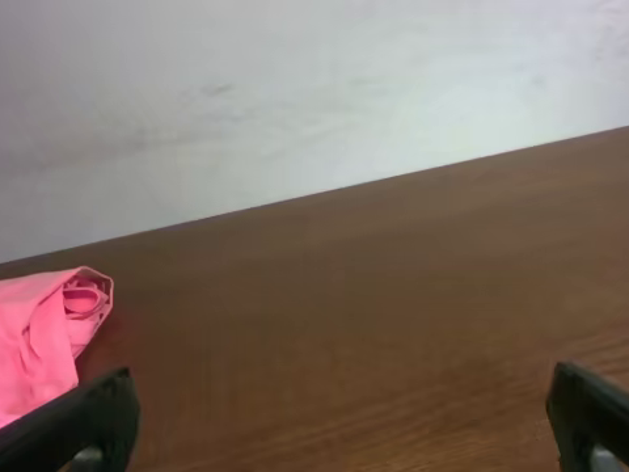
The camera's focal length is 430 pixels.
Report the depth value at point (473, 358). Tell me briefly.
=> Its depth is about 31.0 centimeters.
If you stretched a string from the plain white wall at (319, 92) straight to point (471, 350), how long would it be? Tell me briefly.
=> Just about 39.6 centimeters.
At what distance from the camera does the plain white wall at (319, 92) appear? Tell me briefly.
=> I'd say 57.2 centimeters.
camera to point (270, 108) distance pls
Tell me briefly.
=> Approximately 57.4 centimeters.
